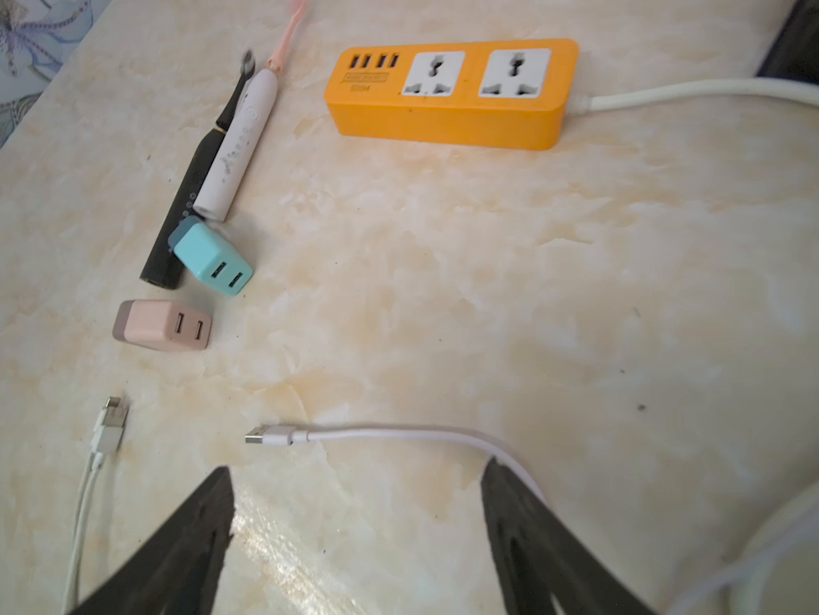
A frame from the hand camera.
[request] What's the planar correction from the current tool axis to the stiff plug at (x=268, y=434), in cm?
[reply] Left by 5.7 cm; down by 7.7 cm
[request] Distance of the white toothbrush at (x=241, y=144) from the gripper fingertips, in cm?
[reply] 27.3 cm
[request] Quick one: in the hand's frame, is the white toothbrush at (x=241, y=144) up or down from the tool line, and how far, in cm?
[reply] Up by 6.5 cm
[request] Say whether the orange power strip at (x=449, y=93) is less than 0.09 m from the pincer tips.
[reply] No
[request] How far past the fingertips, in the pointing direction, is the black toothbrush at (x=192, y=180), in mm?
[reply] 231 mm
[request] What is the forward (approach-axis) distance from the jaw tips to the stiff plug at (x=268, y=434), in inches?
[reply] 3.5 in
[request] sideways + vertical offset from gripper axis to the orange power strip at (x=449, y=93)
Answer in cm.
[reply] Right by 5.4 cm; up by 9.7 cm
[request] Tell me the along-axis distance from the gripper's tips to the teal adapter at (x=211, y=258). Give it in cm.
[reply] 14.7 cm
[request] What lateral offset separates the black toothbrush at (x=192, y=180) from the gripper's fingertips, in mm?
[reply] Left by 141 mm
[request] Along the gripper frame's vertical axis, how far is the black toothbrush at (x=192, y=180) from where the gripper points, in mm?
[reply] Up by 40 mm
